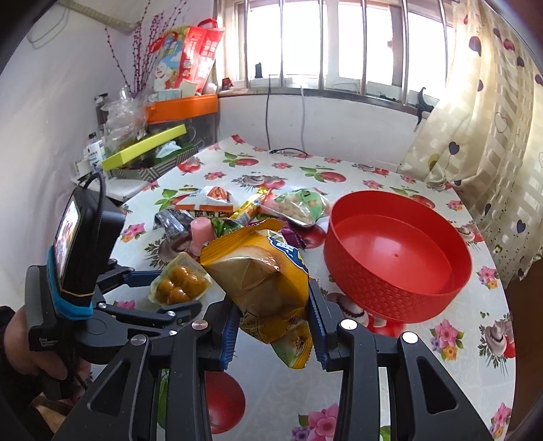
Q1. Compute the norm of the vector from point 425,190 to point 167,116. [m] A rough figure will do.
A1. ~0.89 metres

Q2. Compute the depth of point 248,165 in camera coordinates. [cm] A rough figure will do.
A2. ~56 centimetres

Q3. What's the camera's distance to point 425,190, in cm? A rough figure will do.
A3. ~47 centimetres

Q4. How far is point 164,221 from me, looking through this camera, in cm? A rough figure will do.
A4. ~29 centimetres

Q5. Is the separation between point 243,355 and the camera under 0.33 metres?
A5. yes

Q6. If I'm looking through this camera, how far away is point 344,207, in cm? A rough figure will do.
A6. ~30 centimetres

